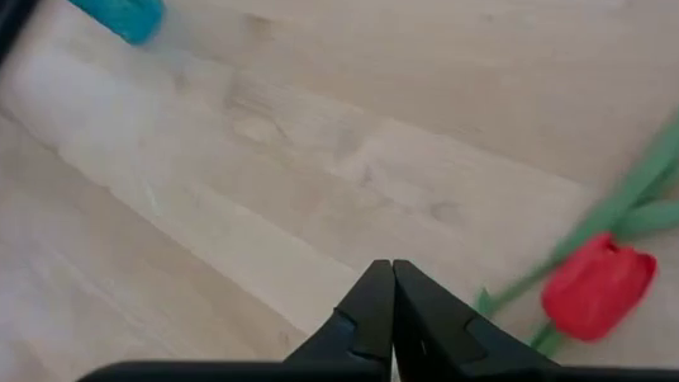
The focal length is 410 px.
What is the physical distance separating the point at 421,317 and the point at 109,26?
431mm

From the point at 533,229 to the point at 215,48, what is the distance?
291 millimetres

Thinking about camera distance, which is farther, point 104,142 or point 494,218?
point 104,142

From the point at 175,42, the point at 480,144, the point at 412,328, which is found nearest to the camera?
the point at 412,328

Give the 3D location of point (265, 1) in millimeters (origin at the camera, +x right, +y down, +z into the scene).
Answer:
(-62, -158, 347)

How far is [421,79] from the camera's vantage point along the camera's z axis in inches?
10.31

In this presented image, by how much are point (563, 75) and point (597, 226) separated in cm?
9.1

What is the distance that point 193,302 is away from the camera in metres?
0.287

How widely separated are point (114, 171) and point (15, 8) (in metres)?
0.320

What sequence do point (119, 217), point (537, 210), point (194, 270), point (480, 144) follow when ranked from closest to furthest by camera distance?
point (537, 210) < point (480, 144) < point (194, 270) < point (119, 217)

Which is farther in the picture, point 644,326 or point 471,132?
point 471,132

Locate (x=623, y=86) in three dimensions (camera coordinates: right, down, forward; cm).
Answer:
(15.0, -5.5, 20.9)

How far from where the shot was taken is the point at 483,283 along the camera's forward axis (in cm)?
21.0

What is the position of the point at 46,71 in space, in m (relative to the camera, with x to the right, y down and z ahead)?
(-0.329, -0.133, 0.471)

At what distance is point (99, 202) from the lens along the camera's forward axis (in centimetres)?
36.3

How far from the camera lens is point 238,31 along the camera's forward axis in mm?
351

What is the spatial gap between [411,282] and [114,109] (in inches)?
15.45

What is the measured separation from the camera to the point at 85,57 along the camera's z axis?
44.3 centimetres

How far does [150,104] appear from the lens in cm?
37.3

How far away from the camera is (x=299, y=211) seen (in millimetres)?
272

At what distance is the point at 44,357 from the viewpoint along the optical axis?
1.094 ft

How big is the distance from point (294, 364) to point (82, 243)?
15.30 inches
